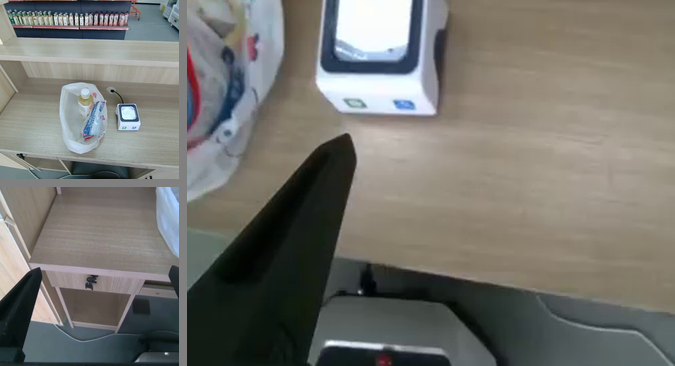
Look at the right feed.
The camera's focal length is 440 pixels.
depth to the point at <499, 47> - 0.42 meters.
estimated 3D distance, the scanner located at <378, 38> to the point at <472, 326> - 0.89 meters.
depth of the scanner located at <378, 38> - 0.38 meters.
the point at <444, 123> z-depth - 0.41 meters.
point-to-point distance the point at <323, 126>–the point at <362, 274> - 0.76 meters.
